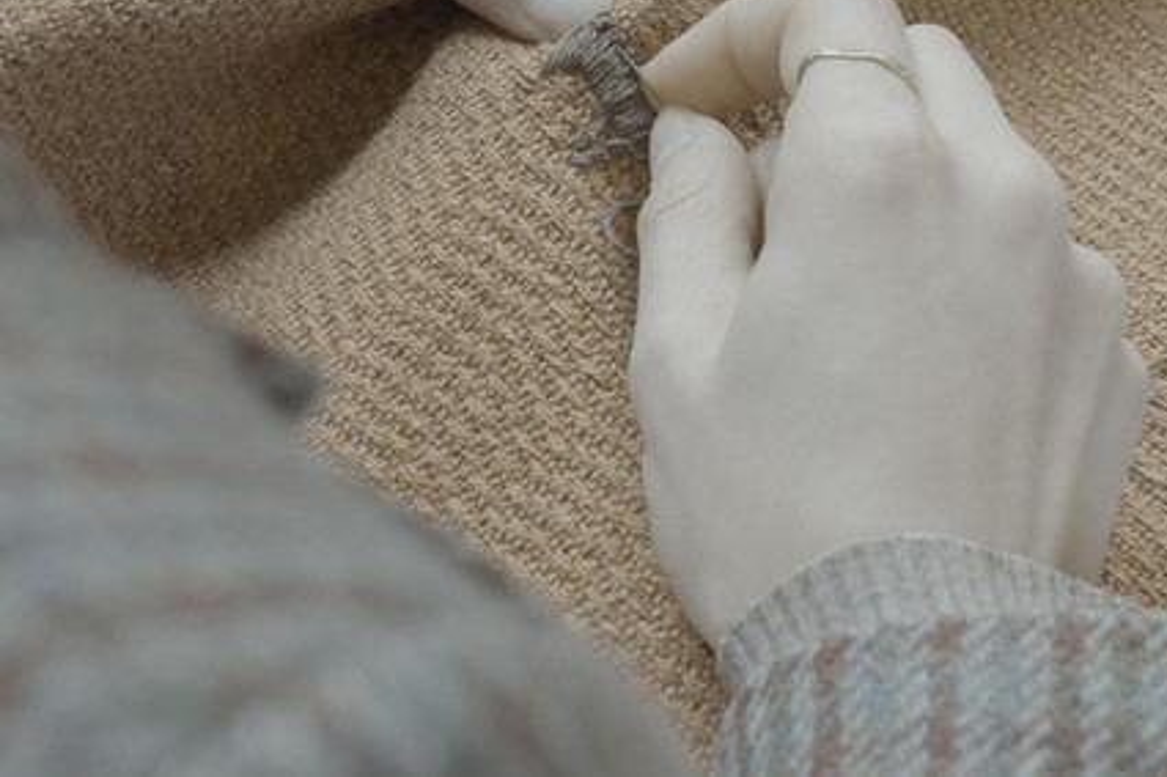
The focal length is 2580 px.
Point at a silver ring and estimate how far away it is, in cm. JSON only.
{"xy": [858, 56], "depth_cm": 46.7}
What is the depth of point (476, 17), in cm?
54.1
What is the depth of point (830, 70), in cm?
46.4
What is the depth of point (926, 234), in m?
0.45
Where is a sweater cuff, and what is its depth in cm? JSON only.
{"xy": [899, 599], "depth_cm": 40.7}
